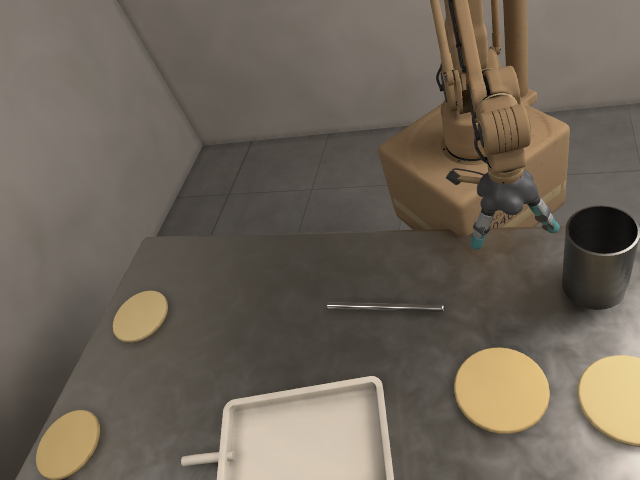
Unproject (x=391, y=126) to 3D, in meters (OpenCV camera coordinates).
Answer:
(0.392, -0.623, 2.901)

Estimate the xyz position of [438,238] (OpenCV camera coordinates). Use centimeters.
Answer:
(29.6, -0.4, 131.9)

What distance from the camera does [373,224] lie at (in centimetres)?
248.3

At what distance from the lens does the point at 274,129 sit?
3.103 metres

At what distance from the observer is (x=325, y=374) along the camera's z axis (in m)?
1.169

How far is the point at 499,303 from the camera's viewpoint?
115.5 centimetres

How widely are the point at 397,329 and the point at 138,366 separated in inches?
26.06

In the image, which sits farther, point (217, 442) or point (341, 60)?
point (341, 60)

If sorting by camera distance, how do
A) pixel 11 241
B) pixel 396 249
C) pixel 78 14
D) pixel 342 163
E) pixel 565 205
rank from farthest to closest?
1. pixel 342 163
2. pixel 78 14
3. pixel 565 205
4. pixel 11 241
5. pixel 396 249

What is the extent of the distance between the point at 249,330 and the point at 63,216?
1.422m

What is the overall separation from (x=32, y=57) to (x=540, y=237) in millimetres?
2088

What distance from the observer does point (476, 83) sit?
90.2 centimetres

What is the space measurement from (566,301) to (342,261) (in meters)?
0.530

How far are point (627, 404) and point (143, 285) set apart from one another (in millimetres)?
1217

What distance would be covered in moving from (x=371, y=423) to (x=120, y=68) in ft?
7.570

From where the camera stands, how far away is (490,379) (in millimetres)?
1039

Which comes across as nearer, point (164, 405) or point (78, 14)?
point (164, 405)

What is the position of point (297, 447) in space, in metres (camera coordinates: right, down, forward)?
(-0.046, 0.421, 1.072)

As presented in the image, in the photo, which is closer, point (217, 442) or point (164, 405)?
point (217, 442)

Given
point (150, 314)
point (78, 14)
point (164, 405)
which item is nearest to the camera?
point (164, 405)

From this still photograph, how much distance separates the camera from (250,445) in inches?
43.50

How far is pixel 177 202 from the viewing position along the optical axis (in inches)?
119.64

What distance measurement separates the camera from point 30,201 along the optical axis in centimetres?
216.2
